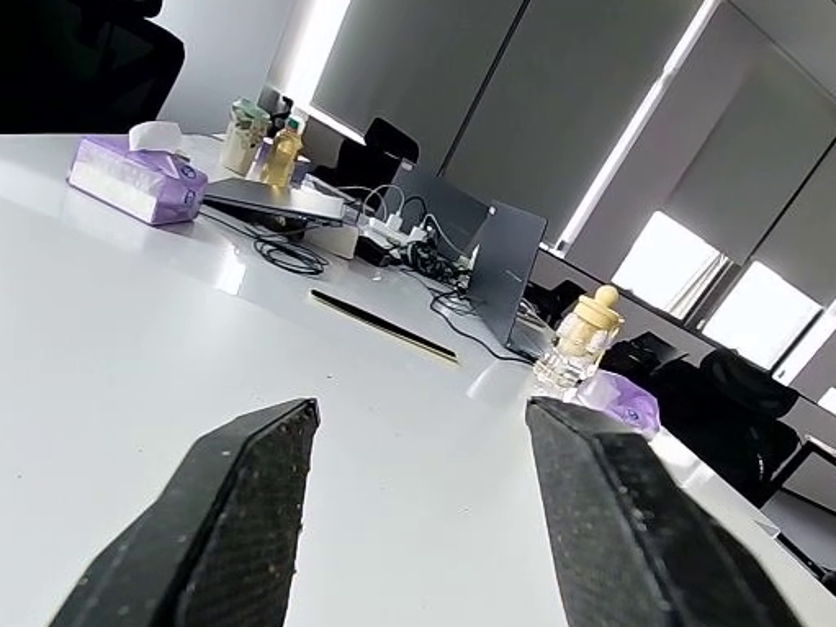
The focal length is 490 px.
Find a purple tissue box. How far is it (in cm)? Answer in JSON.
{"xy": [151, 184], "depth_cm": 53.6}
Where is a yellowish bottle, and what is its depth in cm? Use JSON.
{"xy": [278, 171], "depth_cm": 108.6}
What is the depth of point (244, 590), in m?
0.066
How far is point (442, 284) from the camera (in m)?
1.192
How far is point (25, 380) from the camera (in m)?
0.252
